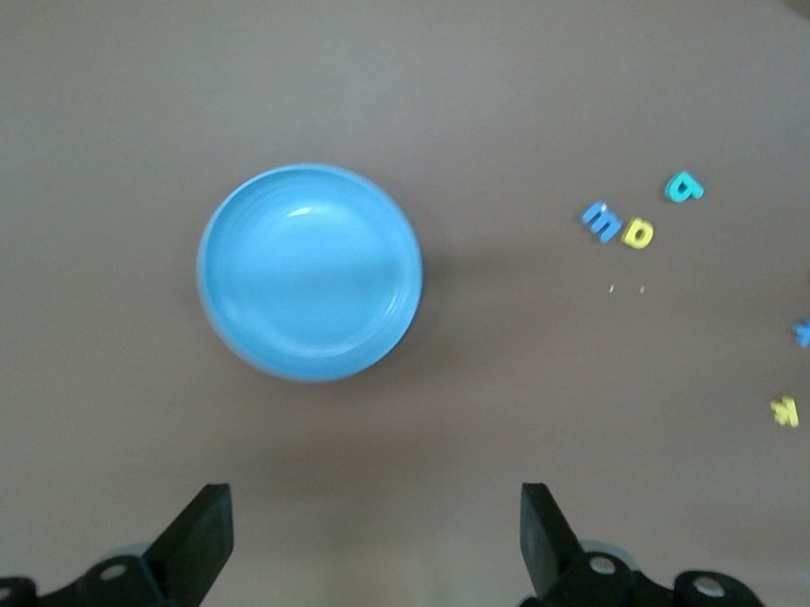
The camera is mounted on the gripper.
1. How much distance separates the camera from the blue plate in centimeters? Answer in JSON.
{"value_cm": 45.7}
2. Does the blue plate surpass 9 centimeters in width? Answer in JSON.
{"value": true}
